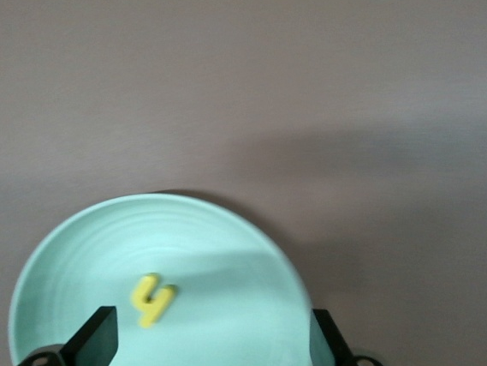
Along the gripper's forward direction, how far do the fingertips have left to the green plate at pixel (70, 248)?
Roughly 58 millimetres ahead of the tips.
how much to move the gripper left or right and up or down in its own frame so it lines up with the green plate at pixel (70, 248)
The gripper should go 100 millimetres left and 25 millimetres up.
